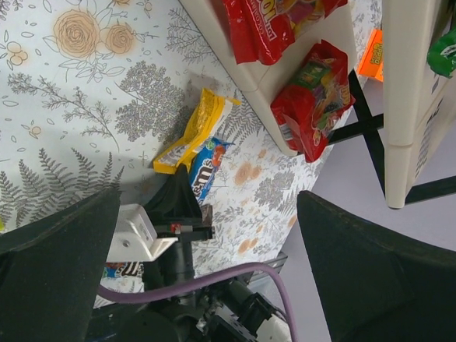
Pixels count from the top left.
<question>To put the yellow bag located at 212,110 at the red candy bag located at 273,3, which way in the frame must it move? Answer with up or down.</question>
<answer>up</answer>
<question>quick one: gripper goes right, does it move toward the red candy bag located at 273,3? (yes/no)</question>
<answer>yes</answer>
